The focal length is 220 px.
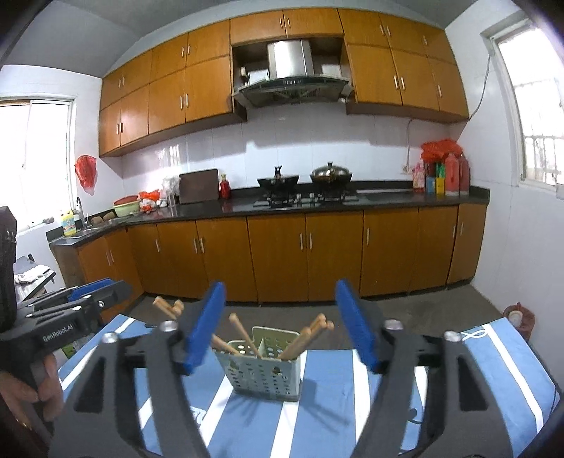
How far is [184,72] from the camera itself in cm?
132.2

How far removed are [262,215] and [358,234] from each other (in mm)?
642

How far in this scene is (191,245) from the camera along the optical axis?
1505mm

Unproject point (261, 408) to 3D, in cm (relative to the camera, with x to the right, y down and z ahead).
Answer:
(-3.5, 32.4, 29.1)

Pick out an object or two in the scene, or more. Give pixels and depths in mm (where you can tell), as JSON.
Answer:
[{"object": "pale green perforated utensil holder", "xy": [263, 363], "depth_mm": 272}, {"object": "blue striped tablecloth", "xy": [500, 373]}]

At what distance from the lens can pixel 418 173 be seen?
161.1 centimetres

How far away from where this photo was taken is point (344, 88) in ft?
4.375

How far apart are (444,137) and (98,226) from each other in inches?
133.54

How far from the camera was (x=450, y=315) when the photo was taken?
3.669 ft

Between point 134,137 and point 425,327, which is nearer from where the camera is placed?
point 425,327

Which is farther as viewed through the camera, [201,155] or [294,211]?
[201,155]

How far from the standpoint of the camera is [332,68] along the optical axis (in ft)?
5.036

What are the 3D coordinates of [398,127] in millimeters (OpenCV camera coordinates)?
(1080, -937, 1617)

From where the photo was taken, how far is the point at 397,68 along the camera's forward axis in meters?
1.155

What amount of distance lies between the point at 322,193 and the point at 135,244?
1.617m

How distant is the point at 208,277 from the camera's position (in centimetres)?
157.4

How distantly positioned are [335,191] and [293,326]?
1009 mm

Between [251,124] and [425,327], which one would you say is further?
[251,124]
